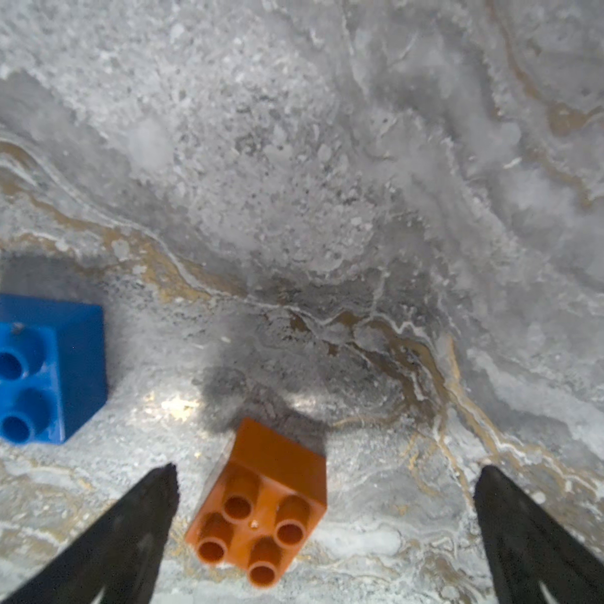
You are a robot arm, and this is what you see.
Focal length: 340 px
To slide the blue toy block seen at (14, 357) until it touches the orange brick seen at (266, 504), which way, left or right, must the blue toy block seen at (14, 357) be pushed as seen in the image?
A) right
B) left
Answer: A
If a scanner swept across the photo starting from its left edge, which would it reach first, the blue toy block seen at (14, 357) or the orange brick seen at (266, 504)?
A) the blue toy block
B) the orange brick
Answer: A
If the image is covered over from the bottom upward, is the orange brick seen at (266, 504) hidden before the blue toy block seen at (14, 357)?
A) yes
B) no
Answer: A
